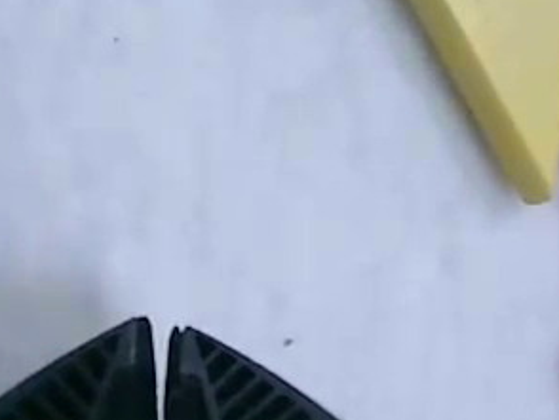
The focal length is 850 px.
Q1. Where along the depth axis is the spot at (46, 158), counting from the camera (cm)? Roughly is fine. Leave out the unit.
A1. 14

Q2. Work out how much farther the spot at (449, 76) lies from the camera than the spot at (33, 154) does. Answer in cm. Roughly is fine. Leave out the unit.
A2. 2

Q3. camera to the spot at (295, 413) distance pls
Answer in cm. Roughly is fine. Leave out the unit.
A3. 11

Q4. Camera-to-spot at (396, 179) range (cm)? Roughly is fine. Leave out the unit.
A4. 15

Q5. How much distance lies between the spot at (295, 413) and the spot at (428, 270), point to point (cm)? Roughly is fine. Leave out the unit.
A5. 6

